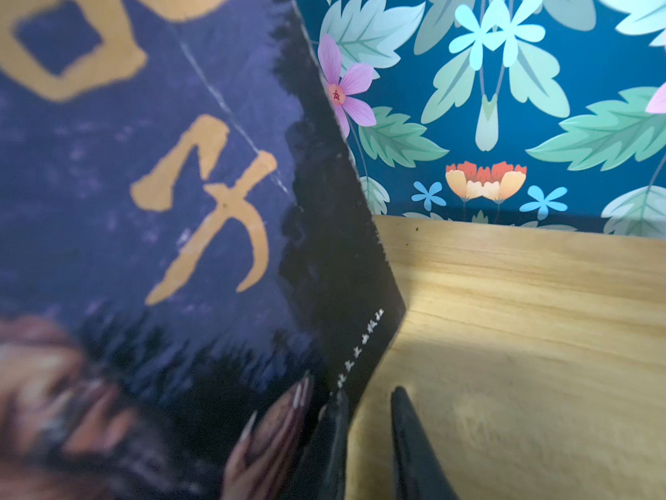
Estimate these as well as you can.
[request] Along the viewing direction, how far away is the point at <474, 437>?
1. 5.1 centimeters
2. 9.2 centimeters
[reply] 2
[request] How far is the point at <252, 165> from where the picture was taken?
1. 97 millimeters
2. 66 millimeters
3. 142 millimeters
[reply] 2
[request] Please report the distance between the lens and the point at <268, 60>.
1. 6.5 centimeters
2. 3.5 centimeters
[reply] 1
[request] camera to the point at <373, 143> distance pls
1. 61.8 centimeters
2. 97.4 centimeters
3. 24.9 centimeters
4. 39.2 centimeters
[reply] 3
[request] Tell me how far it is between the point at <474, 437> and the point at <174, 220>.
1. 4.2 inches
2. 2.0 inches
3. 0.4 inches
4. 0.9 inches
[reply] 1
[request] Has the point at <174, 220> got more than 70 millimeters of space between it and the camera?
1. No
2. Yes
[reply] 1
